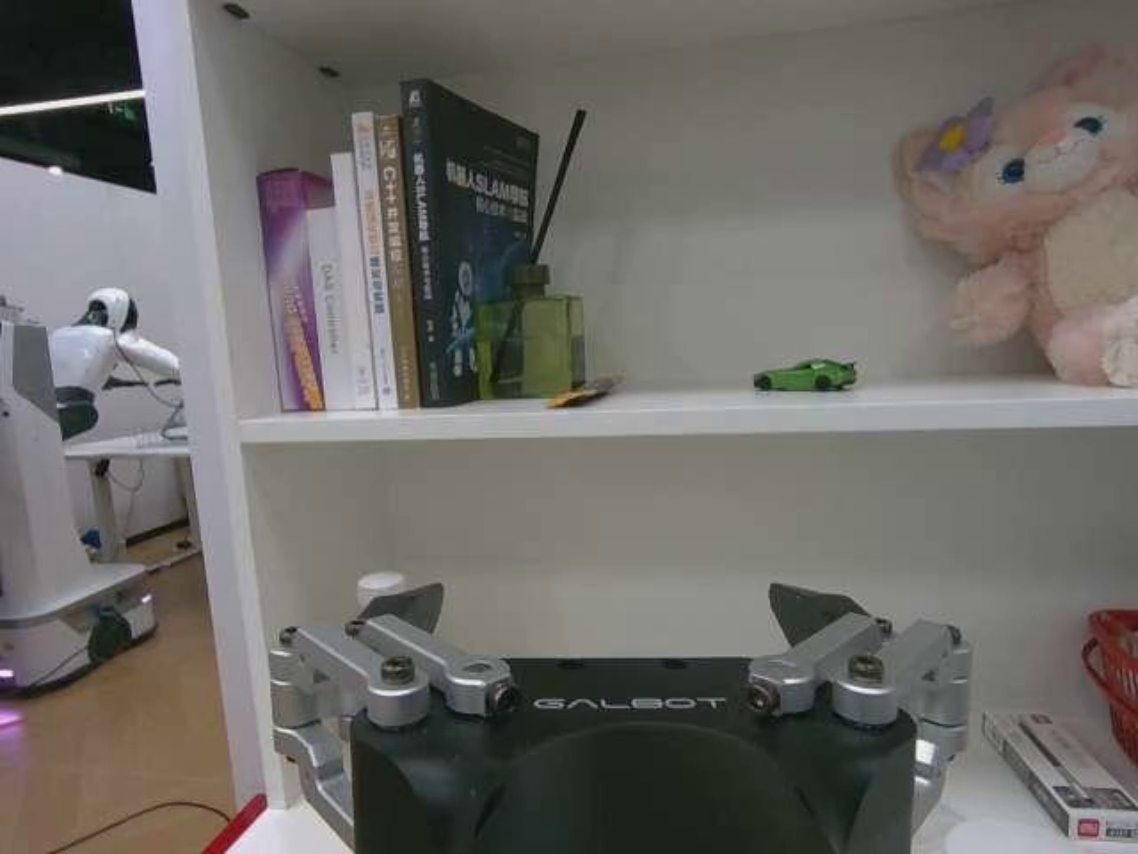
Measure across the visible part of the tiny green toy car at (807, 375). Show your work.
Physical size ≈ 7.8 cm
Endpoints: (756, 375), (856, 375)
Size in the image = 856 − 756 = 100 px
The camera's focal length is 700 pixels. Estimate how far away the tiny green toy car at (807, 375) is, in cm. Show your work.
Distance = focal length × physical size / size in the image = 700 × 7.8 / 100 = 54.6 cm
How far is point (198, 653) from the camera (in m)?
2.644
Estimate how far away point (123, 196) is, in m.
4.060
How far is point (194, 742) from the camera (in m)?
2.057
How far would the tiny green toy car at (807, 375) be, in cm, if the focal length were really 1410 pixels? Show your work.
Distance = focal length × physical size / size in the image = 1410 × 7.8 / 100 = 110.0 cm
